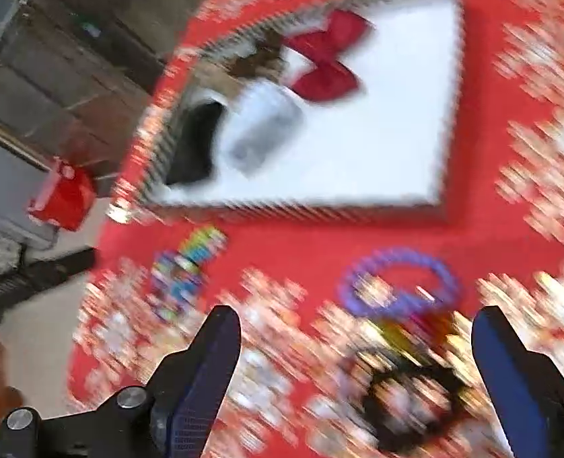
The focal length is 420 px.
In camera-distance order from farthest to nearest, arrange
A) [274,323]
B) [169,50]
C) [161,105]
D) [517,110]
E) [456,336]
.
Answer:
[169,50] > [161,105] > [274,323] > [517,110] > [456,336]

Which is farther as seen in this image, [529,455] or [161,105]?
[161,105]

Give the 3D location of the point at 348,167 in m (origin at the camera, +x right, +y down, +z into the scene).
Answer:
(0.052, -0.049, 0.325)

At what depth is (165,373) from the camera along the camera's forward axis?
3.63 inches

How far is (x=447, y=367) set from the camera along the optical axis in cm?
22.6

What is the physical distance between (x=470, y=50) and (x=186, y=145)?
0.289 meters

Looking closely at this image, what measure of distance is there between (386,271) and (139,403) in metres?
0.220

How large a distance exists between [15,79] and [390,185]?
2.010 meters

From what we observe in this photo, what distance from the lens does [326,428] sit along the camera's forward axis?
258 mm

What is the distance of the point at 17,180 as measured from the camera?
250.0cm

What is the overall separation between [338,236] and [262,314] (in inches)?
3.40

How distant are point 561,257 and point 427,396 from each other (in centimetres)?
11.8

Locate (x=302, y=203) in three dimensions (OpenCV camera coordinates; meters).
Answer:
(0.014, -0.018, 0.291)

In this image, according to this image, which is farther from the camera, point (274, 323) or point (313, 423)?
point (274, 323)

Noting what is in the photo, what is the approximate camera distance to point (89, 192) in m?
2.470

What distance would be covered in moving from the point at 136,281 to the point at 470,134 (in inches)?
14.43

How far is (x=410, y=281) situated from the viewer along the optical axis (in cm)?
26.2

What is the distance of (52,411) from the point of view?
1.948 metres

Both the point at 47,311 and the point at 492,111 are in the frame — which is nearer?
the point at 492,111

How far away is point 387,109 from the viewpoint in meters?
0.323

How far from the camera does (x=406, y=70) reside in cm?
32.7

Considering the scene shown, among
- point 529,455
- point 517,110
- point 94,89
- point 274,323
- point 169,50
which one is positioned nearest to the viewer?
point 529,455

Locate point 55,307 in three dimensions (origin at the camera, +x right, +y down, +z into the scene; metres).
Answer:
(-1.445, 0.497, 2.316)
